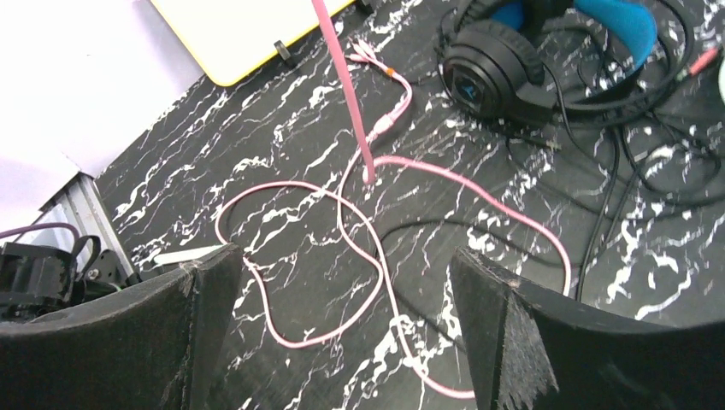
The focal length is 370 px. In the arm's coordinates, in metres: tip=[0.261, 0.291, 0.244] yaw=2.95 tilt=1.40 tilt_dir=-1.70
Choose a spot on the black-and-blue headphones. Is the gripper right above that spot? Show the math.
Black-and-blue headphones: at (492, 63)
Where the gripper would land: (442, 344)
Gap right in the image ~ 0.091 m
Gap up in the image ~ 0.230 m
Image right, in the arm's axes = (cos(yaw), sin(yaw)) = (cos(2.95), sin(2.95)) = (-0.982, 0.190)
Image up, in the arm's axes = (-sin(yaw), cos(yaw)) = (-0.190, -0.982)
Move = gap right * image right + gap up * image up = 0.091 * (-0.982, 0.190) + 0.230 * (-0.190, -0.982) = (-0.133, -0.209) m
New position = tip + move = (0.261, 0.291) + (-0.133, -0.209) = (0.128, 0.082) m
Length of the move = sqrt((-0.133)**2 + (-0.209)**2) = 0.248 m
Lined up (within 0.02 m)? 0.248 >= 0.02, so no
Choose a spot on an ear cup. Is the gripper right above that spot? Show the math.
Ear cup: at (492, 27)
Where the gripper would land: (442, 344)
Gap right in the image ~ 0.098 m
Gap up in the image ~ 0.265 m
Image right, in the arm's axes = (cos(yaw), sin(yaw)) = (cos(2.95), sin(2.95)) = (-0.982, 0.190)
Image up, in the arm's axes = (-sin(yaw), cos(yaw)) = (-0.190, -0.982)
Move = gap right * image right + gap up * image up = 0.098 * (-0.982, 0.190) + 0.265 * (-0.190, -0.982) = (-0.147, -0.242) m
New position = tip + move = (0.261, 0.291) + (-0.147, -0.242) = (0.114, 0.049) m
Length of the move = sqrt((-0.147)**2 + (-0.242)**2) = 0.283 m
Lined up (within 0.02 m)? 0.283 >= 0.02, so no
